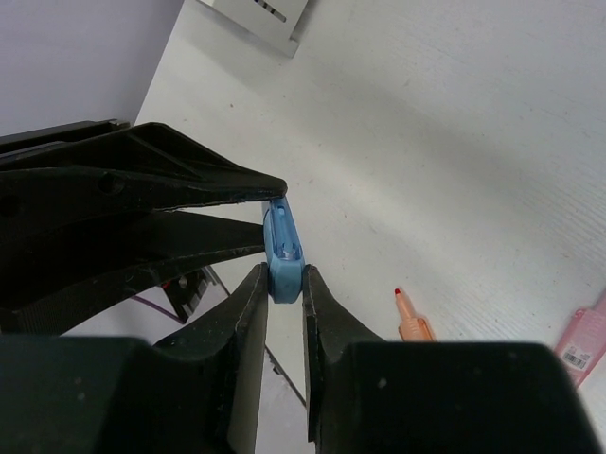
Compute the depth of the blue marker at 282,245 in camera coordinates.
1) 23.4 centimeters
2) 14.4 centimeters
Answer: 2) 14.4 centimeters
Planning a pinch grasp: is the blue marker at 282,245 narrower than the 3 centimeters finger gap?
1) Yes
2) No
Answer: 1) Yes
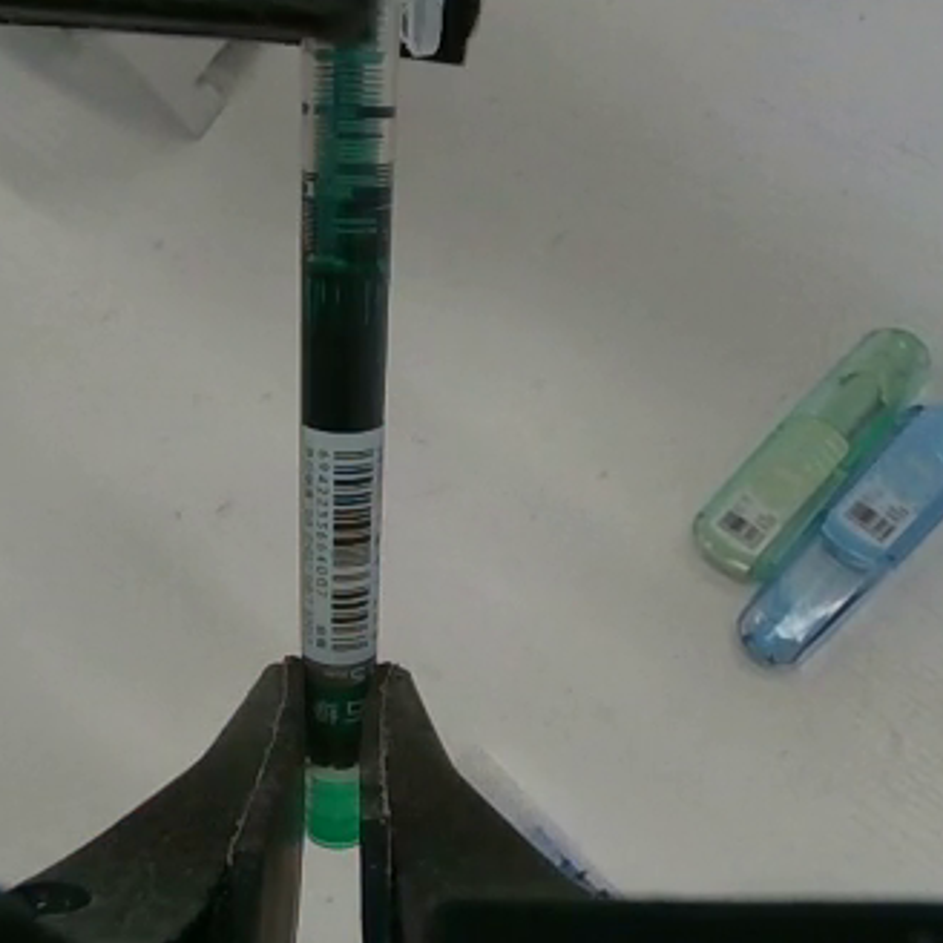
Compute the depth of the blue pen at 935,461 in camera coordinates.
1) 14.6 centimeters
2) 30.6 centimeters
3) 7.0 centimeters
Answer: 2) 30.6 centimeters
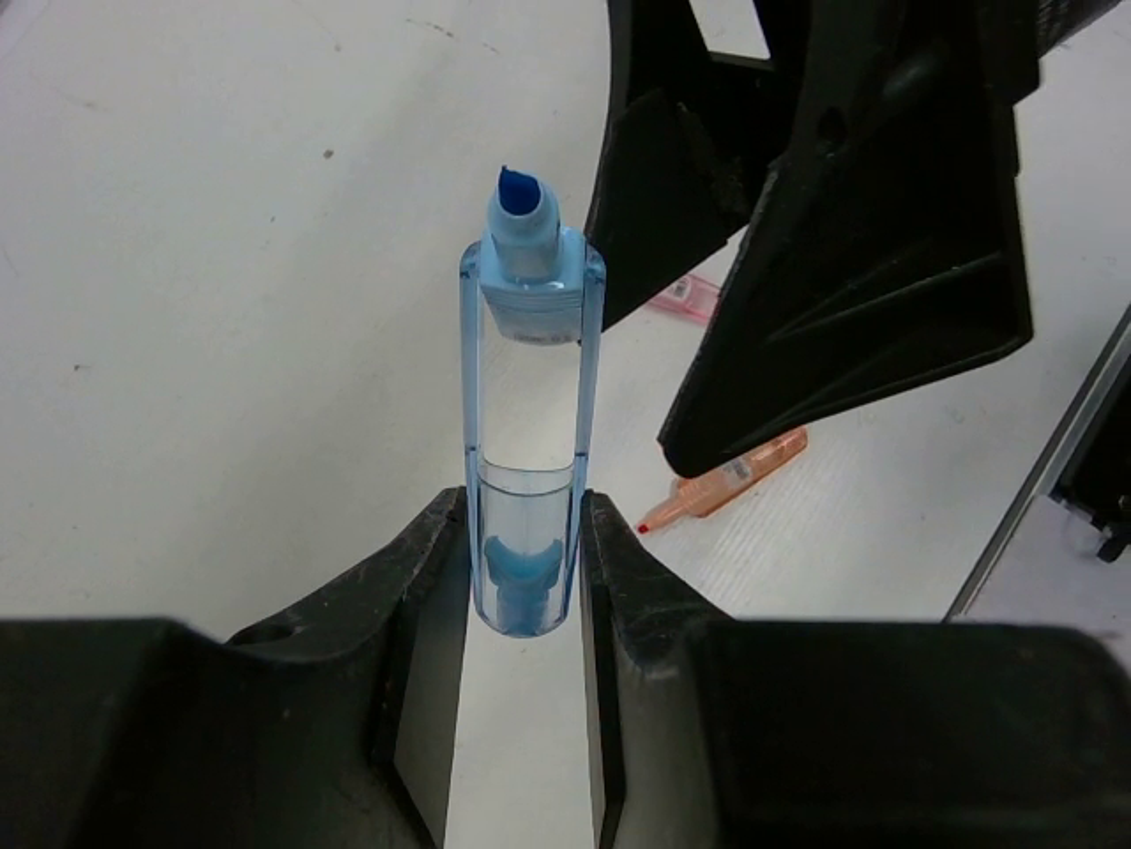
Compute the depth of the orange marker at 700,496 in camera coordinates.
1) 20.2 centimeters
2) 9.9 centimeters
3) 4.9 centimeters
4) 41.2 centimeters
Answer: 4) 41.2 centimeters
